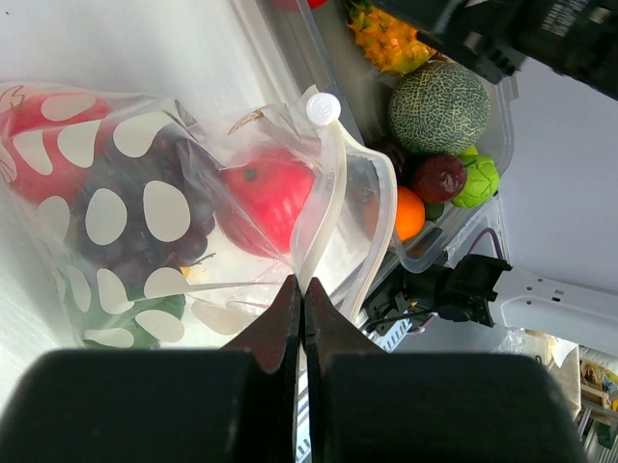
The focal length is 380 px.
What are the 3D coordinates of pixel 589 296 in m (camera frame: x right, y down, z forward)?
(0.309, 0.068, 0.412)

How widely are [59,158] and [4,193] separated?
0.234 ft

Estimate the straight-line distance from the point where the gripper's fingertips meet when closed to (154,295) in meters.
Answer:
0.123

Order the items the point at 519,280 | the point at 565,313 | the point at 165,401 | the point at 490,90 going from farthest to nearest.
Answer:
the point at 490,90, the point at 519,280, the point at 565,313, the point at 165,401

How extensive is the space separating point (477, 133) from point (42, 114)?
1.400 feet

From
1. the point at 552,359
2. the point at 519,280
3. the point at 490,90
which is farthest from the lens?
the point at 552,359

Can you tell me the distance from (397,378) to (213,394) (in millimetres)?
16

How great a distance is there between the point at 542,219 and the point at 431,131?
0.434 metres

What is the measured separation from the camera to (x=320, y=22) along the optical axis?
1.378 feet

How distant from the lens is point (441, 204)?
50.5 cm

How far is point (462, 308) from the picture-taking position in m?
0.489

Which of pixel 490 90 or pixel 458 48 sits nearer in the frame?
pixel 458 48

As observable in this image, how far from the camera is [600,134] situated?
574 millimetres

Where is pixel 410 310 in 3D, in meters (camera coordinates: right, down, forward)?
(0.160, 0.120, 0.602)

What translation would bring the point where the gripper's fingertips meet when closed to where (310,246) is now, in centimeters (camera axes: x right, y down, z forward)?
(0.2, -1.5, -1.2)

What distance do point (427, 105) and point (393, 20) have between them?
0.095 m

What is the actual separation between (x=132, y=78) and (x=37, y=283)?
180 mm

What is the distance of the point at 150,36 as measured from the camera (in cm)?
31.5

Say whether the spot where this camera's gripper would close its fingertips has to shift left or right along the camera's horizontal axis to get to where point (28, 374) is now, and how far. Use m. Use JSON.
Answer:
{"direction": "left", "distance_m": 0.023}

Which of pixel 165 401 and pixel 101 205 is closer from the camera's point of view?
pixel 165 401

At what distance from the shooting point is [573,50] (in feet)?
0.748

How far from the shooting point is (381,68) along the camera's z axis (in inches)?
17.05

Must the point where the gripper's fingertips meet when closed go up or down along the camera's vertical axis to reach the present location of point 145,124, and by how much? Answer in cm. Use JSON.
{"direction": "up", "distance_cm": 8.6}

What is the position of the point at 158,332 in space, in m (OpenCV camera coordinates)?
(-0.099, 0.063, 0.244)

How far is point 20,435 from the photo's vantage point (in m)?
0.029

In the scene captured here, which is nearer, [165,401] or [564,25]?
[165,401]

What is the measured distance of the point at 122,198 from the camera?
0.735 feet
